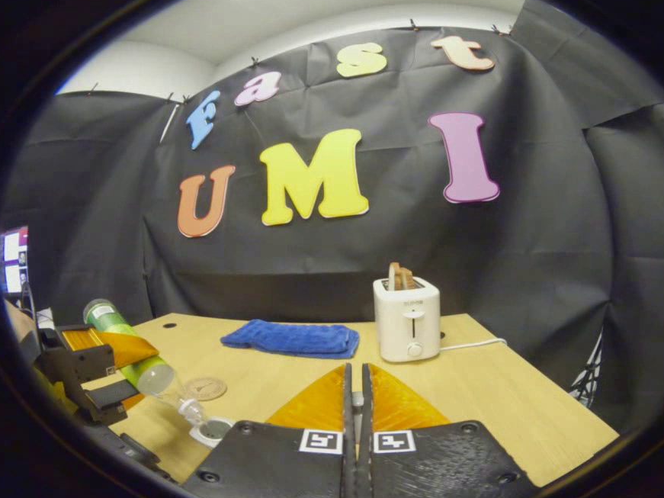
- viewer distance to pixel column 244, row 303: 75 centimetres
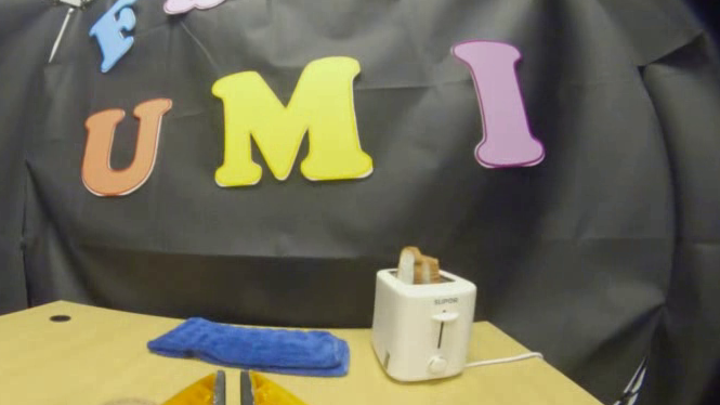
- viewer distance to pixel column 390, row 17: 72 centimetres
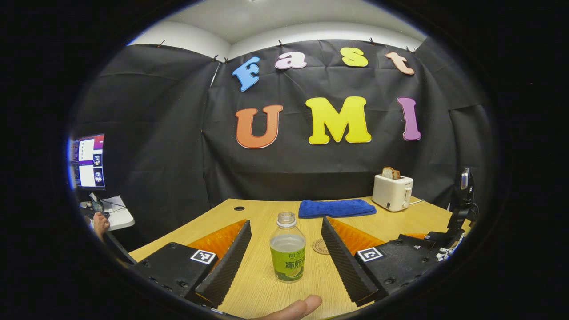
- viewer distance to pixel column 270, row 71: 80 centimetres
